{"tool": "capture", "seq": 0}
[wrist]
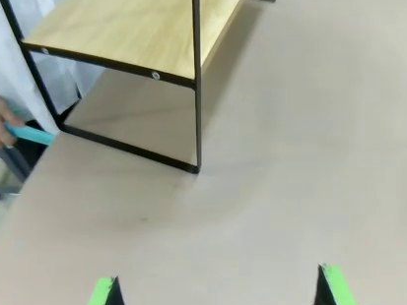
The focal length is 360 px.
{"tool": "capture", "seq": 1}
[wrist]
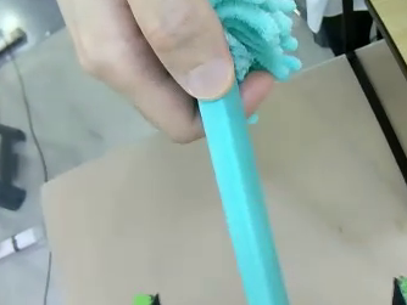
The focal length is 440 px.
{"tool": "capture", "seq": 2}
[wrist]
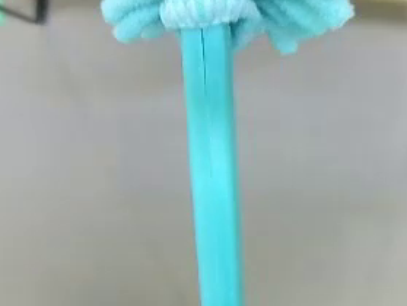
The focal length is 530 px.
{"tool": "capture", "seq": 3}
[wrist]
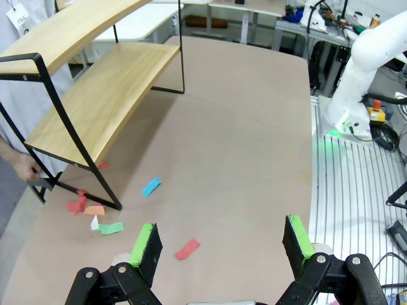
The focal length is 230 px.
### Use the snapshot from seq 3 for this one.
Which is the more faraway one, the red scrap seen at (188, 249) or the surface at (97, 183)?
the surface at (97, 183)

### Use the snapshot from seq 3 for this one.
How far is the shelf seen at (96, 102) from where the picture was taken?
approx. 42.3 centimeters

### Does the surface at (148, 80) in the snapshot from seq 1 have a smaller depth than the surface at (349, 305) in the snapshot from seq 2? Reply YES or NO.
YES

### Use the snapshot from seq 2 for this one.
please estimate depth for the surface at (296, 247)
approx. 50.6 centimeters

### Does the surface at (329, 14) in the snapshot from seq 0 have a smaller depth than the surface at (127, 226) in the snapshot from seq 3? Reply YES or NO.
NO

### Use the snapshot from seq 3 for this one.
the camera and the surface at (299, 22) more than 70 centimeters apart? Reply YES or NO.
YES

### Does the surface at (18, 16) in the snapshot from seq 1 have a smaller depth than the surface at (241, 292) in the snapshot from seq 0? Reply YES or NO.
NO

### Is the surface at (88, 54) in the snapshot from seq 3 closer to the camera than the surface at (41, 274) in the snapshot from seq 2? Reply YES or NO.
NO

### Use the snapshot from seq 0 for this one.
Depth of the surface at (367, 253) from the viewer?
approx. 37.5 centimeters

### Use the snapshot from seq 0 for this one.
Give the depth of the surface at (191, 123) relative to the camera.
approx. 47.3 centimeters

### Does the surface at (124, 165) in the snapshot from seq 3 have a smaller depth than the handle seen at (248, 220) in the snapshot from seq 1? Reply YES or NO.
NO

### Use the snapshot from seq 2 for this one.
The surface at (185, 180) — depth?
approx. 51.2 centimeters

